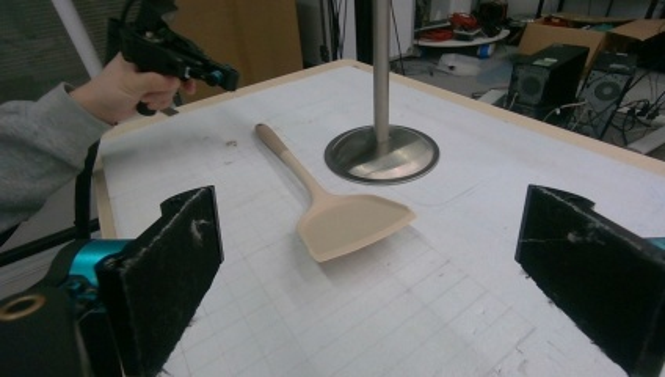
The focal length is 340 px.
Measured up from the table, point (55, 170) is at 4.1 cm.
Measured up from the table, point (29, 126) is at 9.6 cm.
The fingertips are 15.9 cm off the table.
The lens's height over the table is 23.1 cm.
